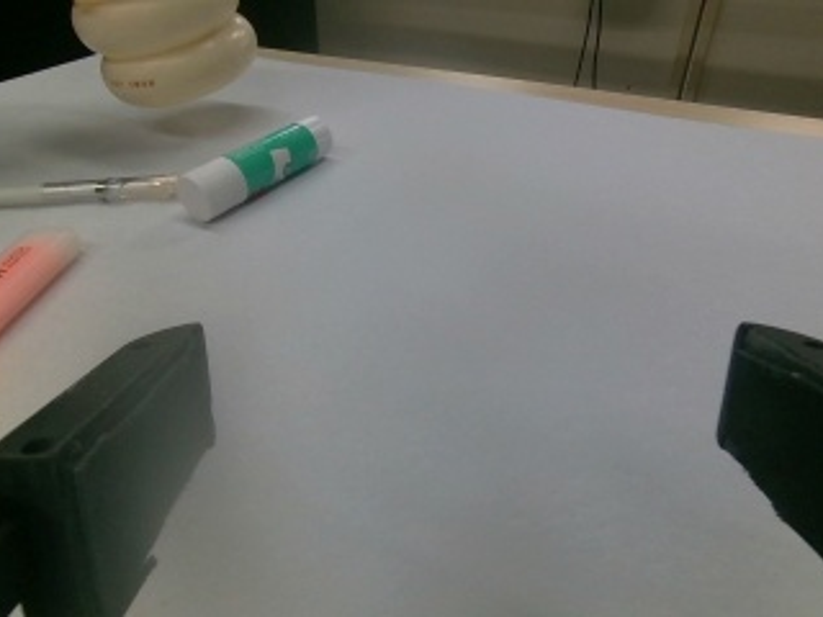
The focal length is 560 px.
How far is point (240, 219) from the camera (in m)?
0.285
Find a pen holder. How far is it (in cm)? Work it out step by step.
Position in the image: (173, 44)
Endpoints: (99, 53), (253, 53)
Span in the image = 253 - 99 = 154 px
True span ~ 9.0 cm
Distance = focal length * true span / span in the image = 560 * 9.0 / 154 = 32.7 cm
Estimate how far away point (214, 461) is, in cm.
16.9
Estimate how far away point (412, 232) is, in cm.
27.0
